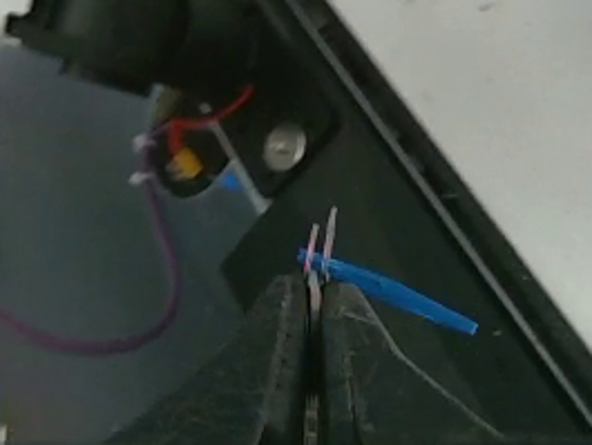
Question: pixel <514, 240> vs pixel <81, 390>, which is further away
Answer: pixel <81, 390>

Question: pixel <211, 21> vs pixel <481, 343>, which is further away
Answer: pixel <211, 21>

Question: pixel <532, 202> vs pixel <345, 352>, which is further away
Answer: pixel <532, 202>

Question: Could you work out the distance between pixel <532, 202> and pixel <481, 343>?
Answer: ~7.1 cm

Question: depth of pixel <577, 434>
Answer: ~37.8 cm

Question: How far off is pixel <577, 434> from pixel <345, 352>?
Answer: ~30.3 cm

Question: For the log: distance between pixel <514, 240> and pixel <211, 21>?
Answer: ~21.7 cm

